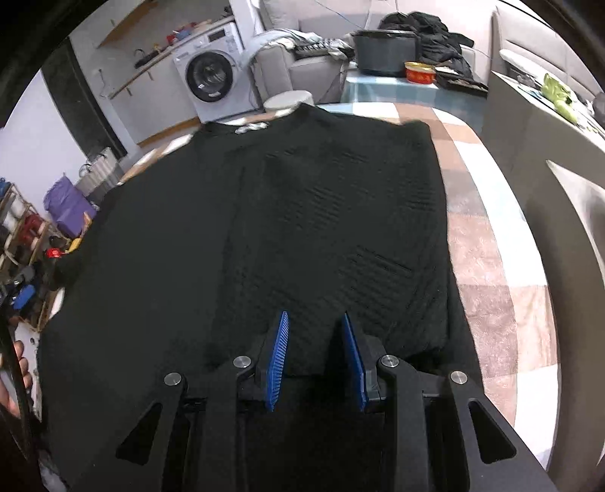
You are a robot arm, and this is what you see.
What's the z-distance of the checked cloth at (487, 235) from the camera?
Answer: 149 mm
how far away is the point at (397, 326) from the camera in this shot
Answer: 118 mm
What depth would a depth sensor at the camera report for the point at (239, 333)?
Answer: 135 mm
